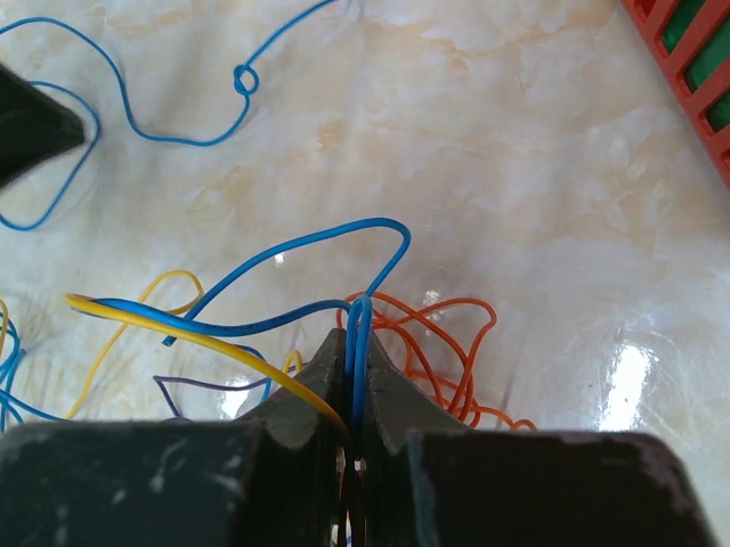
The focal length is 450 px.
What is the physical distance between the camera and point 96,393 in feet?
0.694

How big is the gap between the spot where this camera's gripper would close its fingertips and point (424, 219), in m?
0.058

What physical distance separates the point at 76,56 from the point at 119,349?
161mm

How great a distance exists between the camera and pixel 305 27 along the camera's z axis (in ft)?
0.658

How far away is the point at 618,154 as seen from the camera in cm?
15.9

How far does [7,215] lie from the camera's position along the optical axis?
0.788 ft

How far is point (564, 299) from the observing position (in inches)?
6.26

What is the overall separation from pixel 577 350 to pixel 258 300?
0.127 meters

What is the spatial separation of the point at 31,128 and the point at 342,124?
0.131m

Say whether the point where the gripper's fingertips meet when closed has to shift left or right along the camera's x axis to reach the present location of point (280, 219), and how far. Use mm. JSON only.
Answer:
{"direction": "left", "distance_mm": 33}

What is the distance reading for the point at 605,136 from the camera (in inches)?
6.33

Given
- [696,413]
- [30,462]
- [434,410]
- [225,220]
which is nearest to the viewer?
[30,462]

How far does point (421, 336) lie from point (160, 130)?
0.528ft

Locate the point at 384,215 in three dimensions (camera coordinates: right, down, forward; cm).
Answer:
(0.8, -2.5, 18.1)

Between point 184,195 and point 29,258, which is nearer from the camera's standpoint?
point 184,195

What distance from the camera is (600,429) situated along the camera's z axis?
156mm

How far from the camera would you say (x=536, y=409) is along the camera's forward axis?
0.517 ft

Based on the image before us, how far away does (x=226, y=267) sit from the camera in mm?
199

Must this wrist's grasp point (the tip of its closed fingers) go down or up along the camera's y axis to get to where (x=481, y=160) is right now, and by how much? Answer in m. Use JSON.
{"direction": "up", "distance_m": 0.066}

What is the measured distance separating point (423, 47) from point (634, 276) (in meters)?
0.121

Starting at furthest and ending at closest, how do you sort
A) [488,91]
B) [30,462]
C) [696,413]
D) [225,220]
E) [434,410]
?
[225,220], [488,91], [696,413], [434,410], [30,462]

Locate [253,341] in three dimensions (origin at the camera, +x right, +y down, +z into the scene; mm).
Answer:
(-48, 27, 191)

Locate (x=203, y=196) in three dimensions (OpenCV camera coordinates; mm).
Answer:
(-75, -37, 206)

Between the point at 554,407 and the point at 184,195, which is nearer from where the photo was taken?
the point at 554,407

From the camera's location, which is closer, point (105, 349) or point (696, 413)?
point (696, 413)

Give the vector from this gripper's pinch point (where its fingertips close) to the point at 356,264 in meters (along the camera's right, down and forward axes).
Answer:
(0.000, -0.025, 0.033)

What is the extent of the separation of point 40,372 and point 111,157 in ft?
0.374
